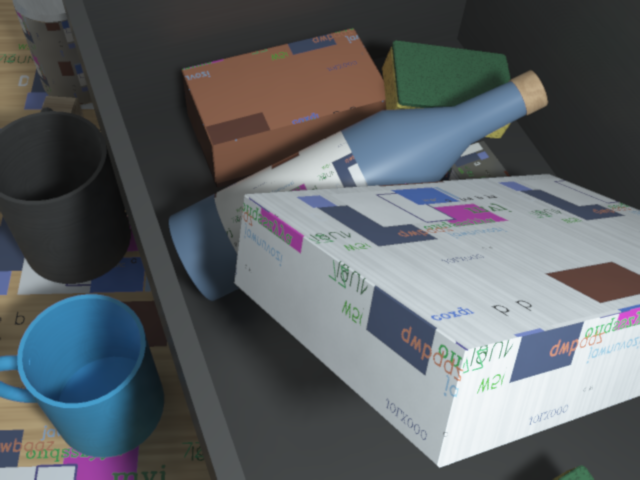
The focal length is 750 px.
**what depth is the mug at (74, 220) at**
It's roughly 562 mm from the lens.

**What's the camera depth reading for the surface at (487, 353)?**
Depth: 313 mm.

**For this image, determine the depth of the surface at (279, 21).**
Approximately 700 mm.

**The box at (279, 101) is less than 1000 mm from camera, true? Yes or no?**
yes

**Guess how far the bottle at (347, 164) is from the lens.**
About 554 mm from the camera.

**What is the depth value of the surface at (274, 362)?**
About 591 mm.

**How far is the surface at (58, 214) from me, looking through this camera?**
549 mm, roughly.

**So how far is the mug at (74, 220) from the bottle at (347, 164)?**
209 mm or so.

